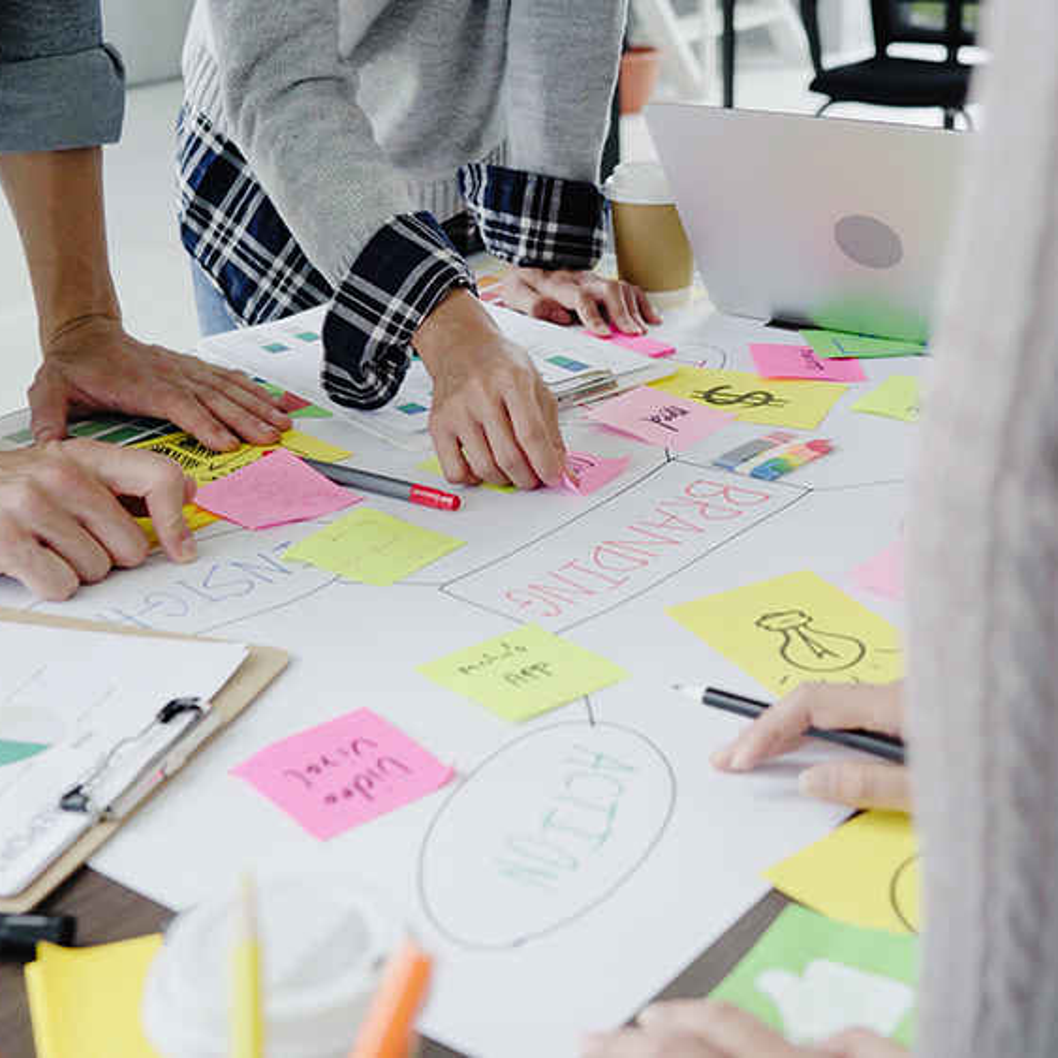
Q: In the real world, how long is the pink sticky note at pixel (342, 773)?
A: 9.8 cm.
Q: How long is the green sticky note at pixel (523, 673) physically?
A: 10.3 cm.
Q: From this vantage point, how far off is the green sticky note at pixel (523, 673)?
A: 80.2 cm.
